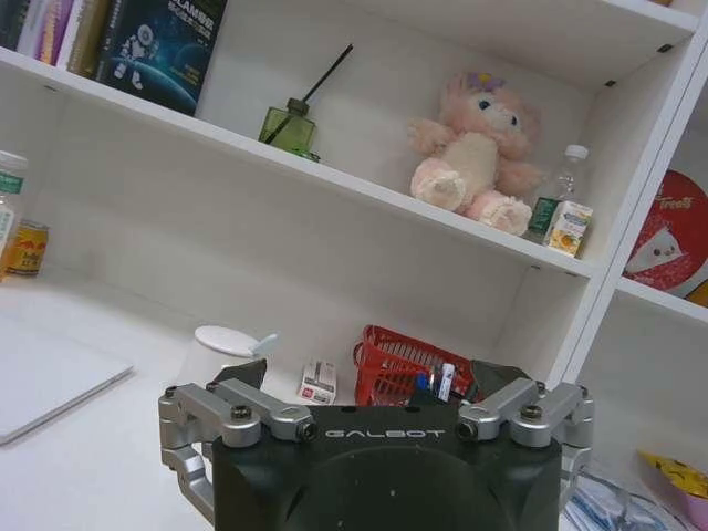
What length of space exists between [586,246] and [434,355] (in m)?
0.343

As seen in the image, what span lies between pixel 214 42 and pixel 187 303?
0.502 m

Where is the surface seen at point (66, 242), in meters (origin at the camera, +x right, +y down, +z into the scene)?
(-0.567, -0.052, 0.864)

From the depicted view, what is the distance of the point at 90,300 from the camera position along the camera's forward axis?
754mm

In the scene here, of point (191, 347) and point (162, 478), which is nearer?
point (162, 478)

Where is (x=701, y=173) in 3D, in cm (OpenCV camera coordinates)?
(65.7, -17.8, 79.8)

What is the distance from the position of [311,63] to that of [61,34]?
403mm

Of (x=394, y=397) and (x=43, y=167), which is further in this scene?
(x=43, y=167)

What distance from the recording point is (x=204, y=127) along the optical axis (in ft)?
1.854

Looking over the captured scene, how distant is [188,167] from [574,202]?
692 mm

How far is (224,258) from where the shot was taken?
853 mm

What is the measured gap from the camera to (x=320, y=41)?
808 millimetres

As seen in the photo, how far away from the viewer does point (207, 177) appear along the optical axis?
84.2 cm

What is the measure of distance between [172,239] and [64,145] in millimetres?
283

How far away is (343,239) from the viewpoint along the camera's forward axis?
0.840 meters

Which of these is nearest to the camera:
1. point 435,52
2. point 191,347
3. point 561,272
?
point 191,347

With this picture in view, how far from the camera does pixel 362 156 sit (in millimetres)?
826

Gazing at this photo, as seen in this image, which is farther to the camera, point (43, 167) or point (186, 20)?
point (43, 167)

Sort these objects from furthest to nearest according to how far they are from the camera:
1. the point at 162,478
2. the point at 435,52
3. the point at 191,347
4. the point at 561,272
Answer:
the point at 435,52, the point at 561,272, the point at 191,347, the point at 162,478

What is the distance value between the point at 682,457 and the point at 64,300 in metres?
1.184

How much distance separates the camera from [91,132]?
845mm

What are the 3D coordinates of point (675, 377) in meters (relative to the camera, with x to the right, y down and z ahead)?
(0.639, 0.214, 0.838)

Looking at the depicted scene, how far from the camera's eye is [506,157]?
2.428 ft
